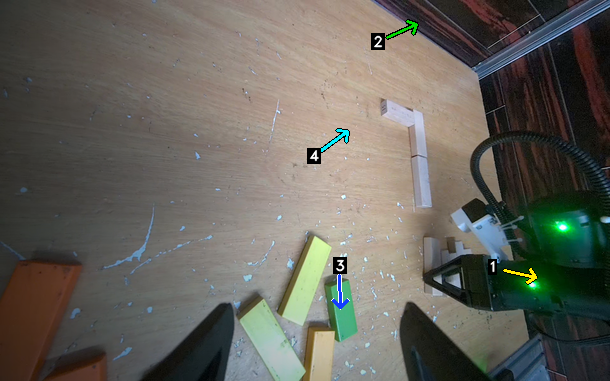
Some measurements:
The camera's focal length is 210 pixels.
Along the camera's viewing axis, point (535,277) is 9.8 inches out.
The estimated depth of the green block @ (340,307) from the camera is 10.3 inches.
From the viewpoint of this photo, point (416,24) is 20.1 inches away.
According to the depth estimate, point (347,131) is 13.4 inches from the camera.
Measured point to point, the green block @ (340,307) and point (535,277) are 9.1 inches apart.
